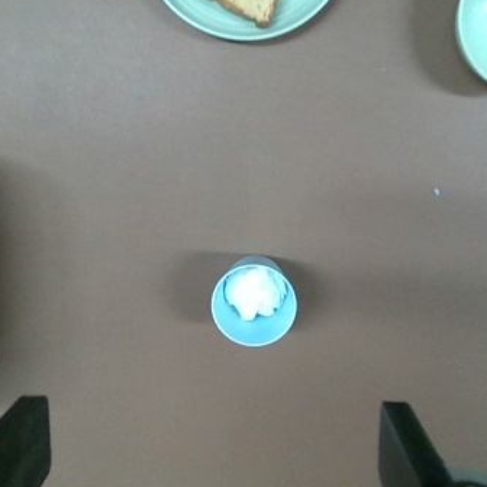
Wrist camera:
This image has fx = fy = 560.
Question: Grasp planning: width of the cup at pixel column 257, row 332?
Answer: Around 0.084 m, I'd say.

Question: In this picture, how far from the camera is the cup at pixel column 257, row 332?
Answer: The cup at pixel column 257, row 332 sits about 0.534 m away.

